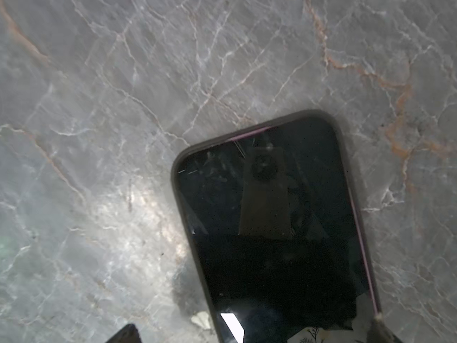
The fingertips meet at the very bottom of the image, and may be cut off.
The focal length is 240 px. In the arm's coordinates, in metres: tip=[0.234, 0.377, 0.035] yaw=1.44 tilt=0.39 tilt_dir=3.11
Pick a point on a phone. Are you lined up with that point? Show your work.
Phone: pixel (263, 185)
Where the gripper would land: (251, 309)
Gap right in the image ≈ 0.006 m
Gap up in the image ≈ 0.056 m
Image right, in the arm's axes = (cos(yaw), sin(yaw)) = (cos(1.44), sin(1.44)) = (0.130, 0.991)
Image up, in the arm's axes = (-sin(yaw), cos(yaw)) = (-0.991, 0.130)
Move = gap right · image right + gap up · image up = 0.006 · (0.130, 0.991) + 0.056 · (-0.991, 0.130) = (-0.055, 0.013) m
Goal = tip + move = (0.234, 0.377) + (-0.055, 0.013) = (0.179, 0.390) m
Distance to move = √((-0.055)² + 0.013²) = 0.057 m
Lined up (within 0.02 m)? 0.057 ≥ 0.02, so no
